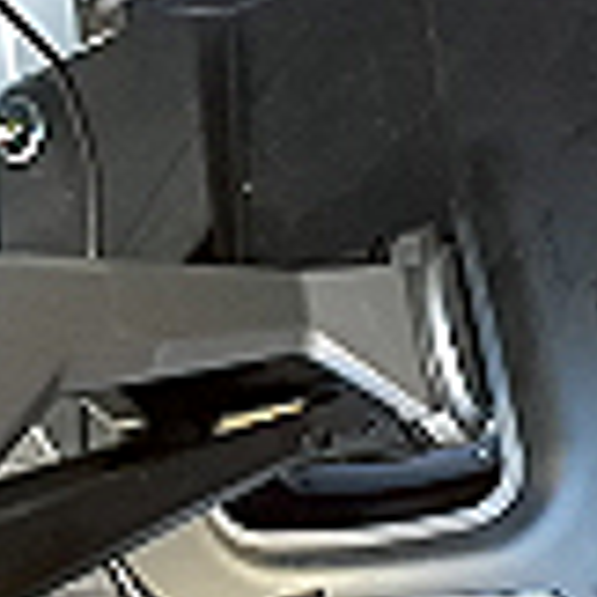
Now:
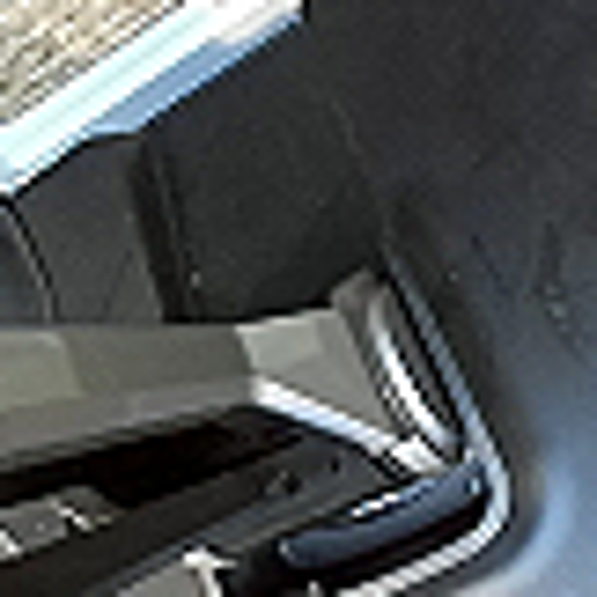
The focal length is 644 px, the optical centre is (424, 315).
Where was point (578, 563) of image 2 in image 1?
[570, 559]
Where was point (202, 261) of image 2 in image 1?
[259, 170]
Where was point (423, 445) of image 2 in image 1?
[451, 418]
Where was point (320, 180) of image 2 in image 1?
[397, 113]
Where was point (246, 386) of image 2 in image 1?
[301, 337]
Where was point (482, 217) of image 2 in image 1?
[559, 195]
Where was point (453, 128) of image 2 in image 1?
[550, 94]
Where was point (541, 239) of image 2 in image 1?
out of view
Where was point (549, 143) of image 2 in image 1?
out of view
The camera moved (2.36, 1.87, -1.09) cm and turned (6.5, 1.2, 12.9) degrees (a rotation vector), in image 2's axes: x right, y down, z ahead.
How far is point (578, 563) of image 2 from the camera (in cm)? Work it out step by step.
Same point in image 1: (570, 559)
Lens distortion: small
With the camera's turn undone = (570, 559) rotated by (-6.5, -1.2, -12.9) degrees = (624, 605)
Disparity in x = 624 - 578 = 46 px
Pixels from centre = 624 - 424 = 200 px
Depth = (focal length · move right - pixels from centre · move ahead) / disparity = (644 · 2.36 - 200 · (-1.09)) / 46 = (1519.84 - (-218)) / 46 = 1737.84 / 46 = 37.8 cm
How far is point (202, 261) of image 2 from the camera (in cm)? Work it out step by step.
Same point in image 1: (259, 170)
Lens distortion: small
With the camera's turn undone = (259, 170) rotated by (-6.5, -1.2, -12.9) degrees = (227, 285)
Disparity in x = 227 - 202 = 25 px
Pixels from centre = 227 - 424 = -197 px
Depth = (focal length · move right - pixels from centre · move ahead) / disparity = (644 · 2.36 - (-197) · (-1.09)) / 25 = (1519.84 - 214.73) / 25 = 1305.11 / 25 = 52.2 cm
